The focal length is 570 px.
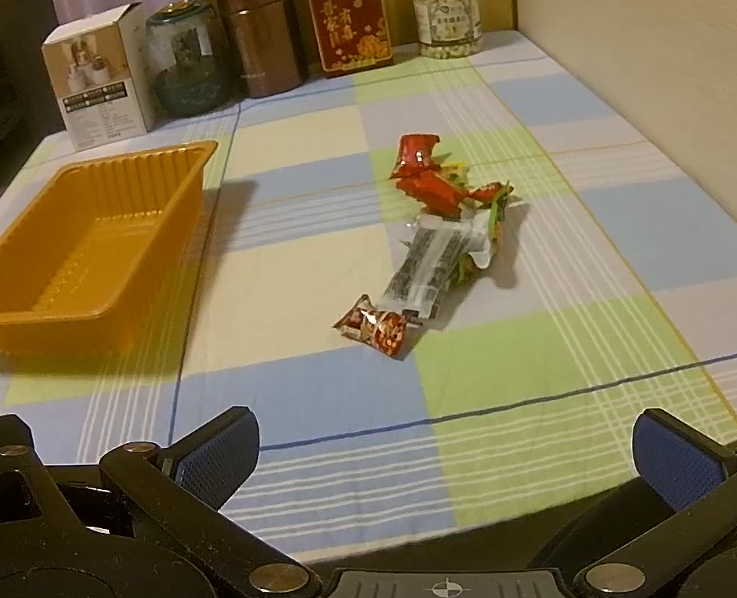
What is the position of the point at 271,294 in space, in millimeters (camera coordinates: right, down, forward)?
(-78, -4, 458)

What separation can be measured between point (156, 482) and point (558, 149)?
1.813 ft

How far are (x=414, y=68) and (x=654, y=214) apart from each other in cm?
47.4

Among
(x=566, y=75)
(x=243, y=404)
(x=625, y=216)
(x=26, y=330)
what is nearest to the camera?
(x=243, y=404)

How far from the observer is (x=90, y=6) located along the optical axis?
1.46m

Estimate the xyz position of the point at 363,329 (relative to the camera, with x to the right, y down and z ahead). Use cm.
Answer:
(-0.4, 2.1, 39.3)

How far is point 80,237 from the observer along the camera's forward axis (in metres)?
0.59

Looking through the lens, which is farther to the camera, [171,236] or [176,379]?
[171,236]

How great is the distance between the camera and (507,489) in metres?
0.29

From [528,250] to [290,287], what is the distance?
19.2 centimetres

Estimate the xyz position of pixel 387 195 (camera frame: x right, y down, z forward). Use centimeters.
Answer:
(1.7, -9.8, 53.9)

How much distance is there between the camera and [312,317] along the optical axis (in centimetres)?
42.7

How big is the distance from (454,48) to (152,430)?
679mm

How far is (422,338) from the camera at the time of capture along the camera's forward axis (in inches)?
15.35

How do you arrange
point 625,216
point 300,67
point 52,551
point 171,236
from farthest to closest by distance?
point 300,67 → point 171,236 → point 625,216 → point 52,551

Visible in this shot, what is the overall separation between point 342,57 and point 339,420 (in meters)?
0.61

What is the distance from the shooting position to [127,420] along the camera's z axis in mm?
382

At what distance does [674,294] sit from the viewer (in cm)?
36.9

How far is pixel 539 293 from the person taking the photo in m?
0.40

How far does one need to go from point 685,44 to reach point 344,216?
1.173 ft

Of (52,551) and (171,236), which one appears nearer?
(52,551)

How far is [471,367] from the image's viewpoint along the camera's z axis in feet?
1.19

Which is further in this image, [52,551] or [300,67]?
[300,67]
